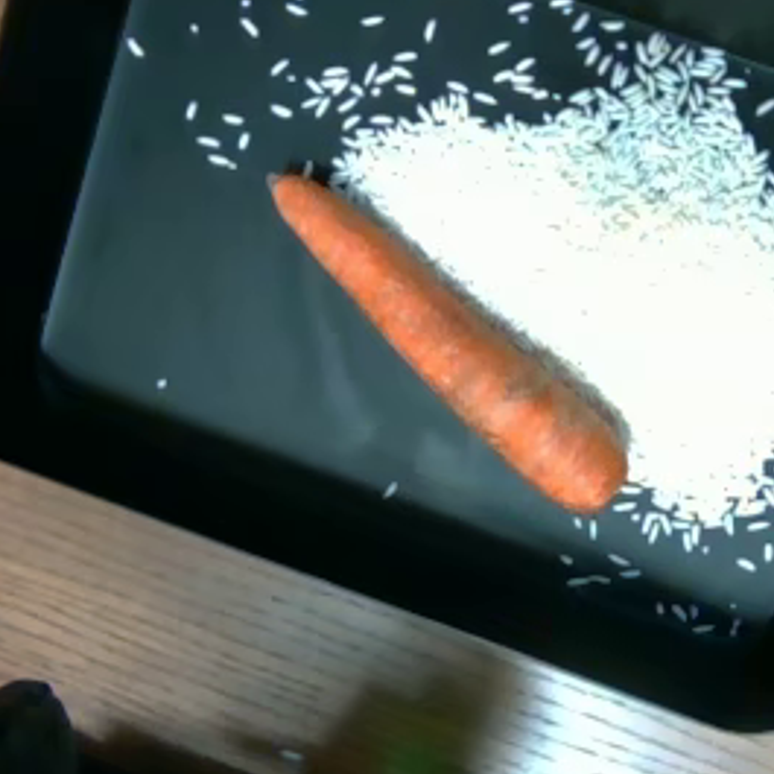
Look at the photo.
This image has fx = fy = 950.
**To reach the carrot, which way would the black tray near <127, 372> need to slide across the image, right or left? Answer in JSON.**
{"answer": "right"}

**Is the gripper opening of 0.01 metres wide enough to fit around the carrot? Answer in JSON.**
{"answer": false}

